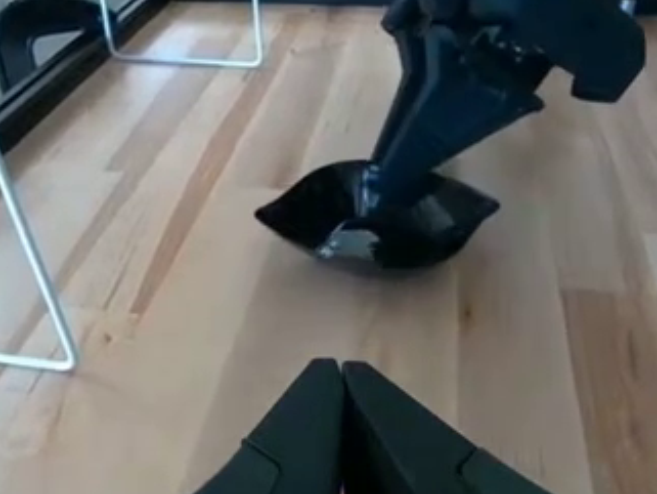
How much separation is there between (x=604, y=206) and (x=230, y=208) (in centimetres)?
20.2

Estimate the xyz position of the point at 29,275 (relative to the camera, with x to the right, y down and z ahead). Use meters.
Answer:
(-0.145, 0.014, 0.314)

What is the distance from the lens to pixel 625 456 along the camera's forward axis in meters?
0.234

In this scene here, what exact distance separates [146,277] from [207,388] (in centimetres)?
8.0

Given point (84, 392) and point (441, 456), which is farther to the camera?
point (84, 392)

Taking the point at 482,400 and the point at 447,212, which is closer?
the point at 482,400

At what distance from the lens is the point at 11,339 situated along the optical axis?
27.7cm

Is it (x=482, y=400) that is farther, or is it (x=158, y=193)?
(x=158, y=193)

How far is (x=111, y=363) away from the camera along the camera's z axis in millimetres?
267

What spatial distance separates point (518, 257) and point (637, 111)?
0.202 m

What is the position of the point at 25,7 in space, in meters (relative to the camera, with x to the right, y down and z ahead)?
(-0.235, -0.185, 0.509)

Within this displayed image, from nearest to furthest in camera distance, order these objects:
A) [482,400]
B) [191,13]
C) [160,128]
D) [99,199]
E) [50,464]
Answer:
[50,464], [482,400], [99,199], [160,128], [191,13]

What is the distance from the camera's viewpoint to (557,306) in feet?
0.982

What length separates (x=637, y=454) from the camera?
23.5 cm

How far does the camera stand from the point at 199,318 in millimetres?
291

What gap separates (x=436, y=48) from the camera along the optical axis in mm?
288

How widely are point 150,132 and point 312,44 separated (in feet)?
0.637

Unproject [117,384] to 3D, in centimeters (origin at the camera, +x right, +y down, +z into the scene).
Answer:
(-8.4, 5.5, 25.8)

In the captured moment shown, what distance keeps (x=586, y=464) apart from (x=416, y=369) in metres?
0.070

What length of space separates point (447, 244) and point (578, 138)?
0.570 feet

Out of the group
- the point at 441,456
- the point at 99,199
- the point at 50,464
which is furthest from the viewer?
the point at 99,199

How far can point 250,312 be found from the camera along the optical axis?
0.963ft

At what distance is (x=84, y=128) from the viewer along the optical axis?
1.463ft
